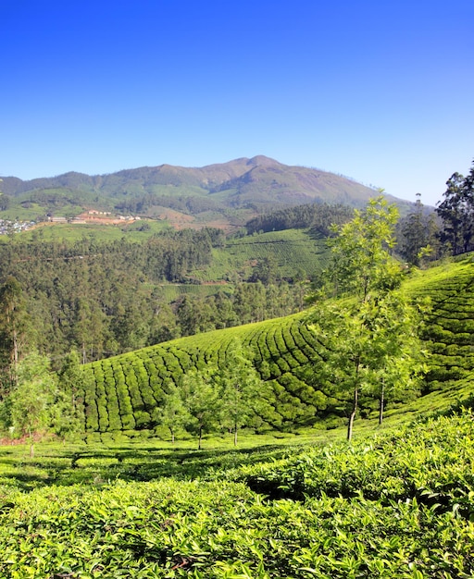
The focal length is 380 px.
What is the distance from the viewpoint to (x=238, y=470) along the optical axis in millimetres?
6961

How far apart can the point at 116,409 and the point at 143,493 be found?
2005 inches

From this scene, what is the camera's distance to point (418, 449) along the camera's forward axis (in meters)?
5.41

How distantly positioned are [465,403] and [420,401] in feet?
70.8

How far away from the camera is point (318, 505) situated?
4230mm

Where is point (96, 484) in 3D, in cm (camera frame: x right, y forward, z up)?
(-341, 930, -474)

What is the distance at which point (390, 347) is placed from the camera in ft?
43.3

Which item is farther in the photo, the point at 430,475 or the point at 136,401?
the point at 136,401

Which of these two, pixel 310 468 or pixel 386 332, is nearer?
pixel 310 468

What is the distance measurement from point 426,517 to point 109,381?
206 ft

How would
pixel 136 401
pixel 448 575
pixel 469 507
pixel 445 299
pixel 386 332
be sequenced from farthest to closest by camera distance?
1. pixel 136 401
2. pixel 445 299
3. pixel 386 332
4. pixel 469 507
5. pixel 448 575

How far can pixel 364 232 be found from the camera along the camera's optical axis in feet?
49.5

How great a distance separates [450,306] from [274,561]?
145ft

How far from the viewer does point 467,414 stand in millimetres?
6938

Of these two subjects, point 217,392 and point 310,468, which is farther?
point 217,392

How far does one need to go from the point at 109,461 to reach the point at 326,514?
65.2 ft

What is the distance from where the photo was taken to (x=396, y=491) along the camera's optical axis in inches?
178

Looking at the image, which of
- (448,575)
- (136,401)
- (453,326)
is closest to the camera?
(448,575)

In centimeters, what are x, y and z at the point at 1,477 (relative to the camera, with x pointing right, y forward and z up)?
(-932, 1512, -745)

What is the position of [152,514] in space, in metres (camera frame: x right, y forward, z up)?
(-0.97, 4.40, -2.59)

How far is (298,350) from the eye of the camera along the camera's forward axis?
168ft

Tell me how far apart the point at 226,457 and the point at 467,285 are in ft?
131

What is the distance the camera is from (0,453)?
2806cm
